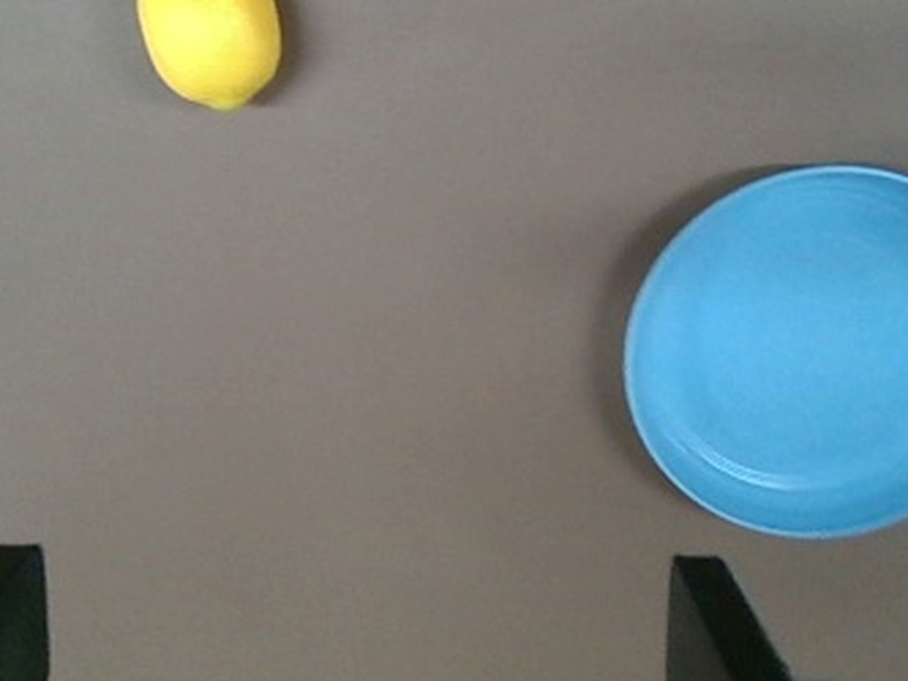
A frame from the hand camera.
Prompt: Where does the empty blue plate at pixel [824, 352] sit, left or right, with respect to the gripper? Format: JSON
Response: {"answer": "right"}

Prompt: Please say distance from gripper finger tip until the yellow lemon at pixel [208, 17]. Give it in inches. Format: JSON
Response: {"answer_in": 13.8}

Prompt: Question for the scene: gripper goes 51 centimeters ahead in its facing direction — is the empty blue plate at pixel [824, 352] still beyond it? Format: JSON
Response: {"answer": false}

